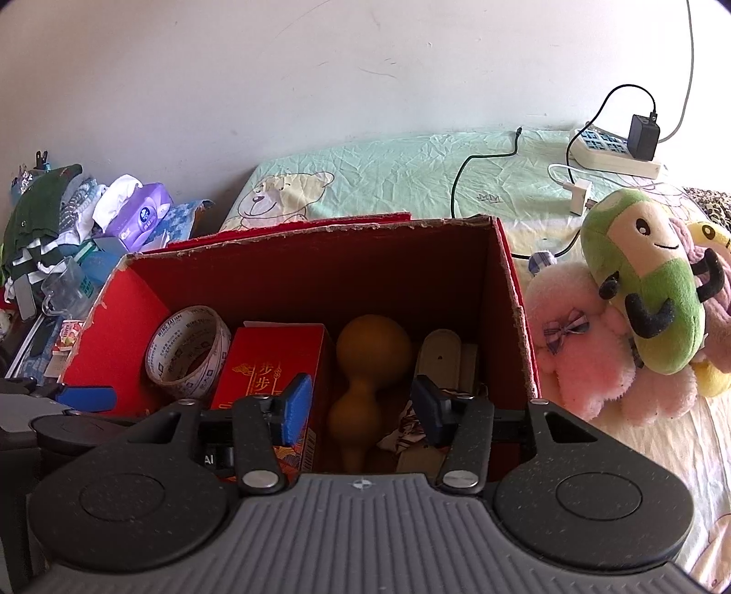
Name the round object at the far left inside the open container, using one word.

Tape

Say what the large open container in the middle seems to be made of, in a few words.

Cardboard

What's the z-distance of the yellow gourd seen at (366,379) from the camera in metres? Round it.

0.24

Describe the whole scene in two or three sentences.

An open red box with a dark interior sits in front of a black gripper, holding a roll of tape, a smaller red box, a tan gourd and a few other items. Plush toys are piled to the right, while clothing and a purple tissue pack lie to the left. Behind it are a pale green patterned cover, black cables and a power strip against a plain wall.

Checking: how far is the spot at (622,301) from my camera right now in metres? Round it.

0.17

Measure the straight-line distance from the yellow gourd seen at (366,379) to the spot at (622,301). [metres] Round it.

0.18

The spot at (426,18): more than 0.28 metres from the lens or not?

yes

